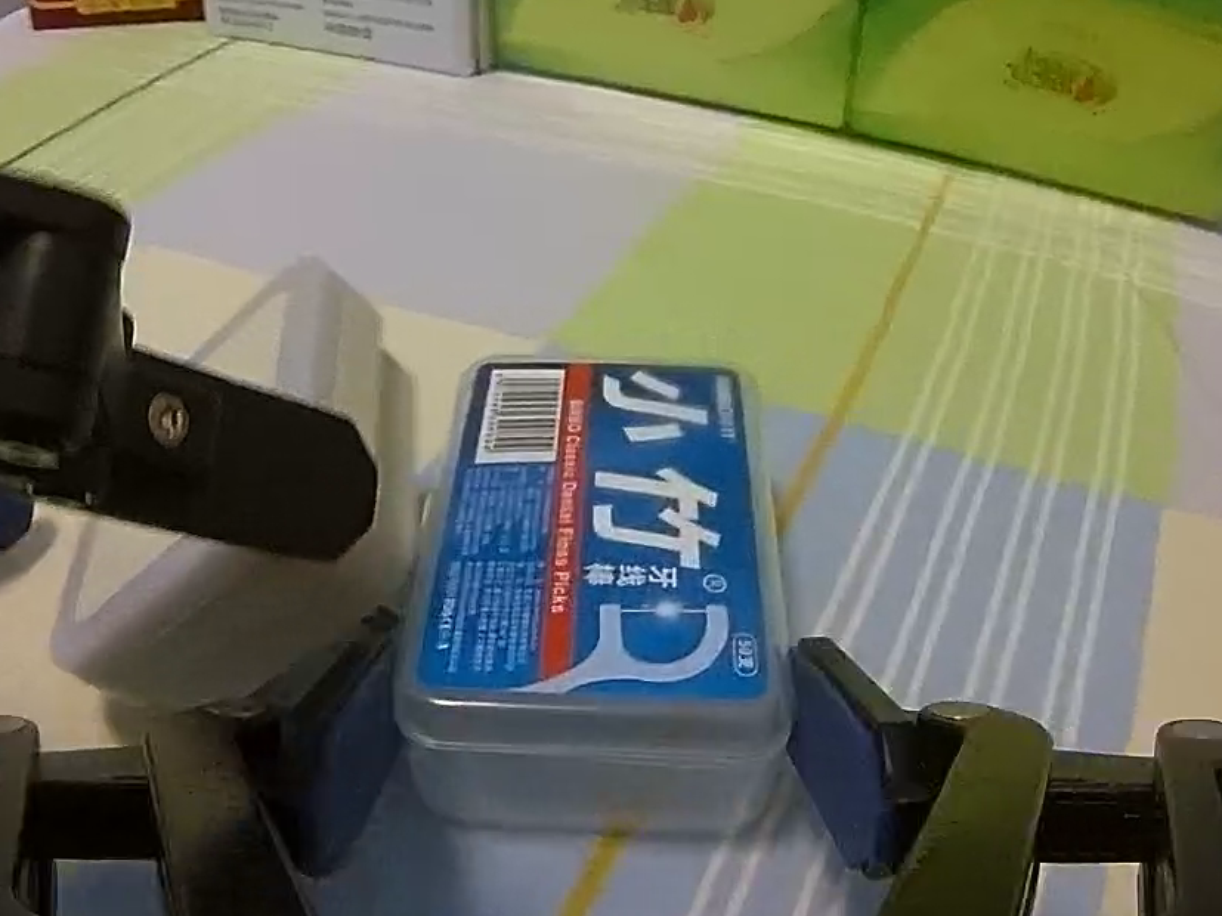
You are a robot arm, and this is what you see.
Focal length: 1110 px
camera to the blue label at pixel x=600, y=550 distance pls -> 16.1 cm
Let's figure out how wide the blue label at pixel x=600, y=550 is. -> 4.7 cm
